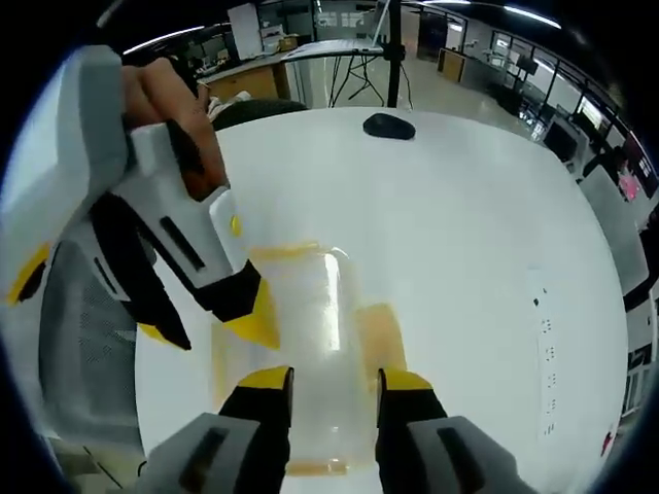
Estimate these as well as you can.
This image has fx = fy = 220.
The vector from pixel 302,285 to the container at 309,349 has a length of 2.8 in.
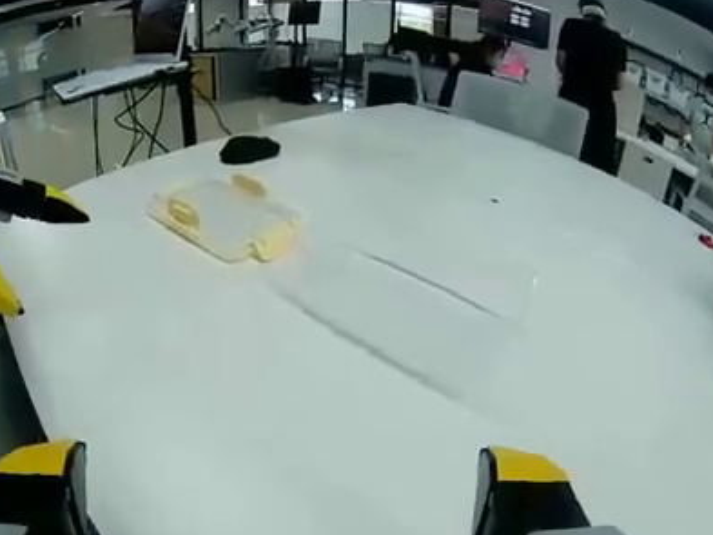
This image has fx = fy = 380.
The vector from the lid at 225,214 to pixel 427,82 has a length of 157.5 in.
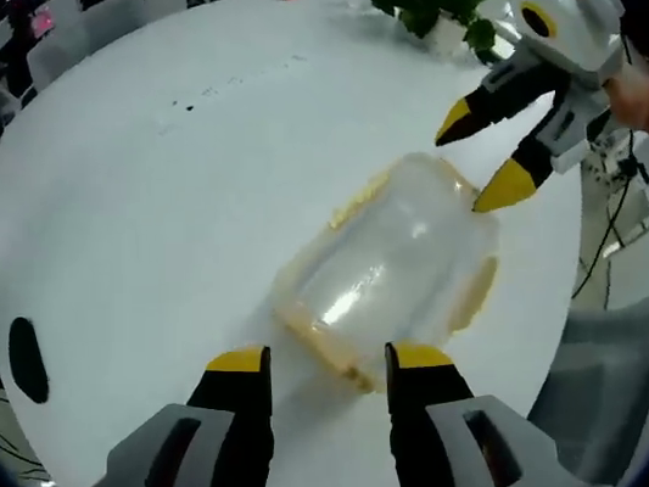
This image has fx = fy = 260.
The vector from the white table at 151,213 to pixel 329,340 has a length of 8.3 in.
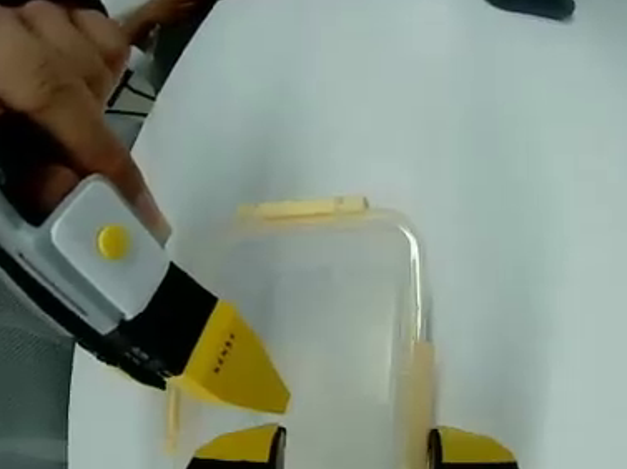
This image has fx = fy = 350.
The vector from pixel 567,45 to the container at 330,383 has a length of 14.1 in.
